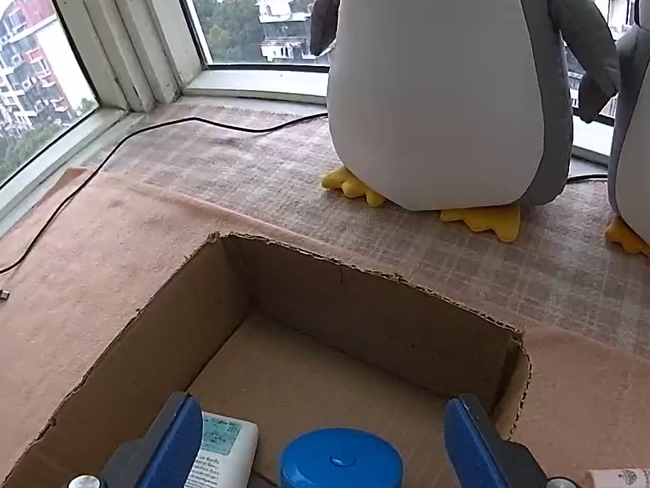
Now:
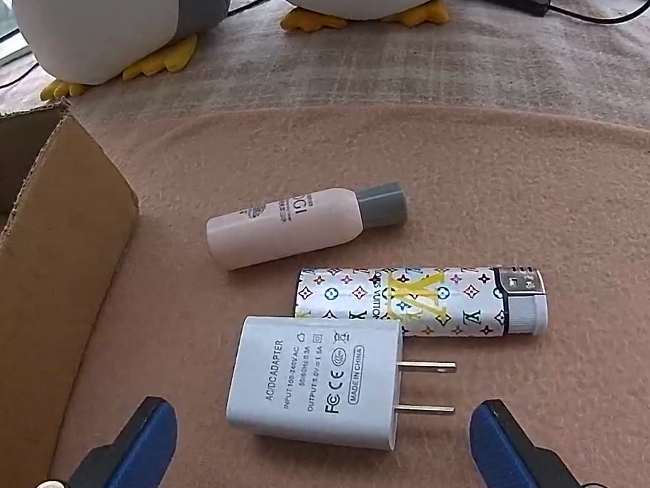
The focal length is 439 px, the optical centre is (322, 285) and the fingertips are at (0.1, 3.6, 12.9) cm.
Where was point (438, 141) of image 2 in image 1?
out of view
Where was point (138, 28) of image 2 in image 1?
[483, 183]
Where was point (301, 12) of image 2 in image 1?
[624, 227]
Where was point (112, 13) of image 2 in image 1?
[467, 157]
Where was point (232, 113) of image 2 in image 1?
[581, 337]
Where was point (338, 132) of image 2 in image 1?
out of view
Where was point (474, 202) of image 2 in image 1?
out of view
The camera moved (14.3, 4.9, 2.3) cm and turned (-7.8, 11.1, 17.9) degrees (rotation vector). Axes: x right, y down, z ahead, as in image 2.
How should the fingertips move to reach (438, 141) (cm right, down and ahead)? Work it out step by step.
Same point in image 1: out of view, so can't triangulate
Depth by eye ≈ 17.6 cm
Right of the camera ≈ 5.0 cm
Down from the camera ≈ -6.2 cm
Offset = (right, down, depth) − fingertips = (5.0, -6.2, 17.6) − (0.1, 3.6, 12.9) = (4.9, -9.8, 4.7) cm
Is that point where the fingertips would close? no
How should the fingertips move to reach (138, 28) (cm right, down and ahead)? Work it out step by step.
Same point in image 1: (483, 183)
Lens distortion: too large to triangulate
Depth by eye ≈ 23.4 cm
Right of the camera ≈ -12.0 cm
Down from the camera ≈ -16.8 cm
Offset = (right, down, depth) − fingertips = (-12.0, -16.8, 23.4) − (0.1, 3.6, 12.9) = (-12.1, -20.4, 10.5) cm
Is that point where the fingertips would close? no
